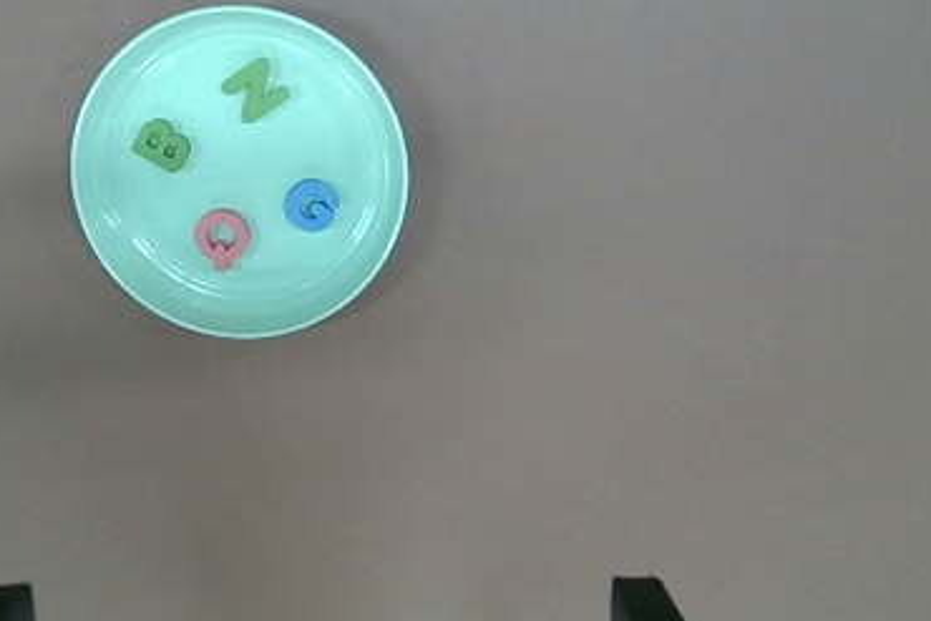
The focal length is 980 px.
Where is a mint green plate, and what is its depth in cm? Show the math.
Position in the image: (240, 169)
Edge pixels: (120, 52), (359, 291)
Size in pixels = sqrt((359 - 120)^2 + (291 - 52)^2) = 338 px
True size: about 19.6 cm
Distance from the camera = focal length * true size / size in pixels = 980 * 19.6 / 338 = 56.8 cm
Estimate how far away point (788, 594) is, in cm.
66.0
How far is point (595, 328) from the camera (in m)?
0.617
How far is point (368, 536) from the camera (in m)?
0.653
